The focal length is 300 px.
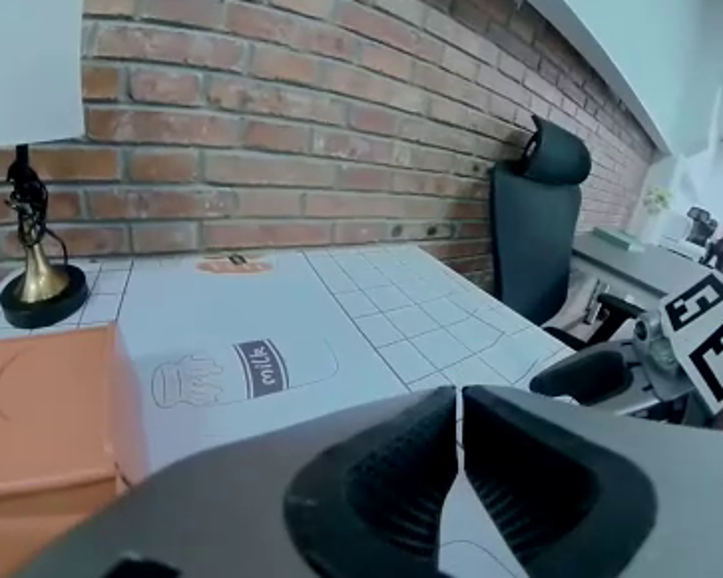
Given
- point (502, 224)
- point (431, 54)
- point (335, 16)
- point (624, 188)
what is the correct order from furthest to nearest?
point (624, 188) > point (502, 224) > point (431, 54) > point (335, 16)

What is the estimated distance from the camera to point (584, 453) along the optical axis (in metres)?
0.05

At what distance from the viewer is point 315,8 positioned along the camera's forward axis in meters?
0.39

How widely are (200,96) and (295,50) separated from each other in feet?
0.56

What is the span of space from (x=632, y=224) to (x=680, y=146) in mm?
699

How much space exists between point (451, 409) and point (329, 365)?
10.83 inches

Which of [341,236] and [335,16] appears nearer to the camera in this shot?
[335,16]

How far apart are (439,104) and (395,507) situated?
70.7 cm

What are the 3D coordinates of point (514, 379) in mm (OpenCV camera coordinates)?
(189, 124, 351)

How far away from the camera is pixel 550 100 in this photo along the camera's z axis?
70.6 centimetres

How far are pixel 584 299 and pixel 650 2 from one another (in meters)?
1.85

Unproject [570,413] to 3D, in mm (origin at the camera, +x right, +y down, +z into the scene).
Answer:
(58, 39, 73)

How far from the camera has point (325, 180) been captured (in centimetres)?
57.3

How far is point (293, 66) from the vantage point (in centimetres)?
44.0

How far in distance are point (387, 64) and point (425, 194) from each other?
307 millimetres

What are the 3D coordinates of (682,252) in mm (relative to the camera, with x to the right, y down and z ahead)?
(2850, -227, 1726)

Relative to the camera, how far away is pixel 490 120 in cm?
65.8

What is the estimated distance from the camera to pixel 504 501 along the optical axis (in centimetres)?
7.9

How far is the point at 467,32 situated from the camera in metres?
0.50

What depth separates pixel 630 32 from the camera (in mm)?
515

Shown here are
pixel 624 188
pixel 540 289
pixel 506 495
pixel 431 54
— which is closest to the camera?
pixel 506 495

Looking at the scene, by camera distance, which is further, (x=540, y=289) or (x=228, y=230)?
(x=540, y=289)

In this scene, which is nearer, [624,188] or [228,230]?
[228,230]
